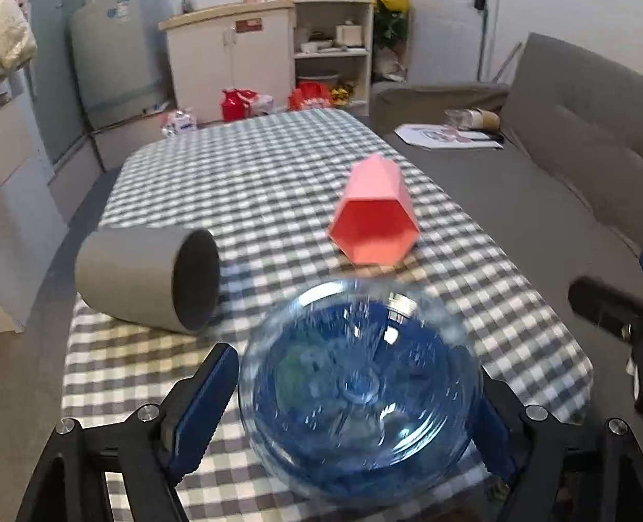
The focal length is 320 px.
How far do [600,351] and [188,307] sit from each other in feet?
2.07

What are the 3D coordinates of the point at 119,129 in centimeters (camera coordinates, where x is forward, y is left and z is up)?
(150.3, 121.8, 77.7)

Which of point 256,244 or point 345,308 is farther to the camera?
point 256,244

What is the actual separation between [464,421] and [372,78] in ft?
7.56

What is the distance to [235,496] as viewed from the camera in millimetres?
135

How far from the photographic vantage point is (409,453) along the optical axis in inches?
2.99

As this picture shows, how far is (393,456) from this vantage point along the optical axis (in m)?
0.08

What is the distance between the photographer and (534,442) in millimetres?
57

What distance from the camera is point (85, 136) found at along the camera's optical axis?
1402mm

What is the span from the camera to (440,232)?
28.4 cm

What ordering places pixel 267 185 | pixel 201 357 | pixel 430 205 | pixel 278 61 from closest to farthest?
pixel 201 357
pixel 430 205
pixel 267 185
pixel 278 61

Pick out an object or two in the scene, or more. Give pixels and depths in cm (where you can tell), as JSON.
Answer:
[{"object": "checked table", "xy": [250, 180], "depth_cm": 36.4}, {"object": "clear blue cup", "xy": [361, 392]}]

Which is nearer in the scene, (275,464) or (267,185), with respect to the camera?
(275,464)

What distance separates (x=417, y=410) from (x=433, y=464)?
1.8 centimetres

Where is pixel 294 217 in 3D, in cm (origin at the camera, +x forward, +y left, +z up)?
(30.8, 2.6, 4.2)

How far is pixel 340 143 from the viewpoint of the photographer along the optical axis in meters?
0.43

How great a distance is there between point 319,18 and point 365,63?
43.3 centimetres

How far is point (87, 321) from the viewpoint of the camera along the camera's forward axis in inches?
8.64
